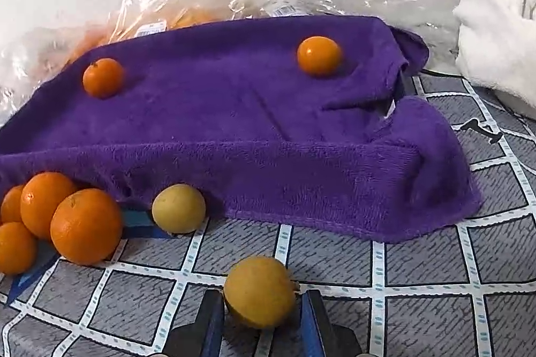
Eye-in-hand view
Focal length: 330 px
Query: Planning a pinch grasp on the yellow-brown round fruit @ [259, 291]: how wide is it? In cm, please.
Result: 2.8 centimetres
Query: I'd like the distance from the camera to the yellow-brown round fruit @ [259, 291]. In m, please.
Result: 0.115 metres
